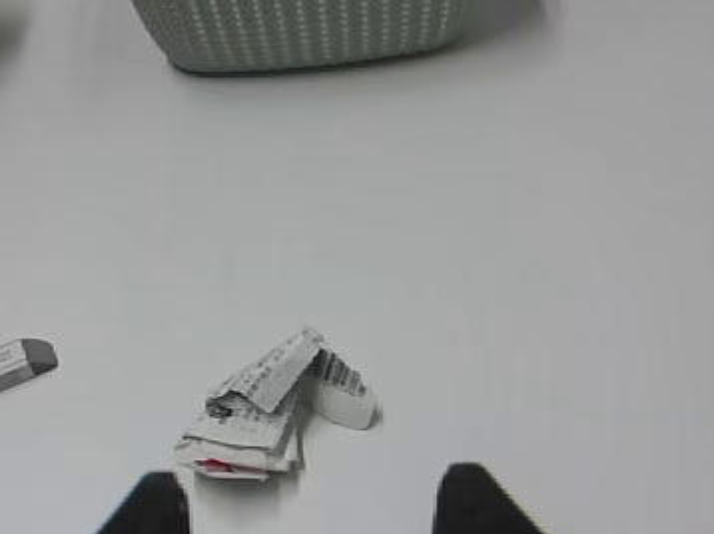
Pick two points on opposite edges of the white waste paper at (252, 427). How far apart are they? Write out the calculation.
Real size ≈ 6.9 cm
Edge pixels: (191, 465), (352, 368)
Size in pixels = √((352 − 191)² + (465 − 368)²) = 188 px
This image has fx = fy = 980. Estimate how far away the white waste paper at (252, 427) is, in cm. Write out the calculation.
Distance = focal length × real size ÷ size in pixels = 980 × 6.9 ÷ 188 = 36.0 cm
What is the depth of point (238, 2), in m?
0.465
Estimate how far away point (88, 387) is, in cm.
39.4
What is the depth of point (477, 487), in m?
0.112
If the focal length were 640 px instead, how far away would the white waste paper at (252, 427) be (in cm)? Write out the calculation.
Distance = focal length × real size ÷ size in pixels = 640 × 6.9 ÷ 188 = 23.5 cm
